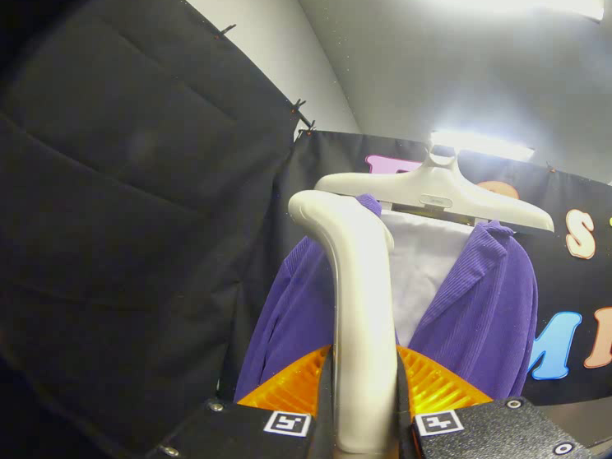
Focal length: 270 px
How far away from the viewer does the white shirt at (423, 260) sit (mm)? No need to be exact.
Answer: about 311 millimetres
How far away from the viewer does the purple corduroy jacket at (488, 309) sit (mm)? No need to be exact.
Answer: about 240 millimetres
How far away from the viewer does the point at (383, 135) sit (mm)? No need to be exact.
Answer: about 3544 millimetres
